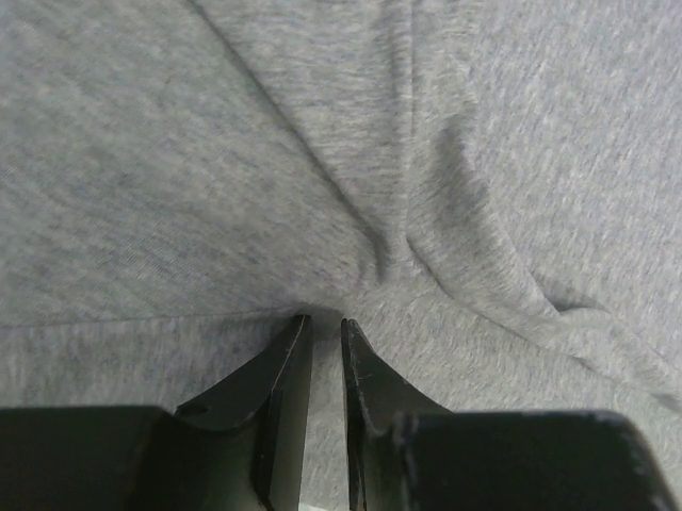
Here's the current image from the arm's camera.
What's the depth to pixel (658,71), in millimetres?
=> 177 mm or so.
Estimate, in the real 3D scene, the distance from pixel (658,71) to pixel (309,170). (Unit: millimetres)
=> The distance is about 162 mm.
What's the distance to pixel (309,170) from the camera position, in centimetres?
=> 13.2 cm.
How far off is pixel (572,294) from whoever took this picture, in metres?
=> I'd say 0.188 m.
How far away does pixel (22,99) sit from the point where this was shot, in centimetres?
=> About 10.6 cm from the camera.
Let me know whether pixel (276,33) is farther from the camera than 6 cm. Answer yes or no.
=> yes
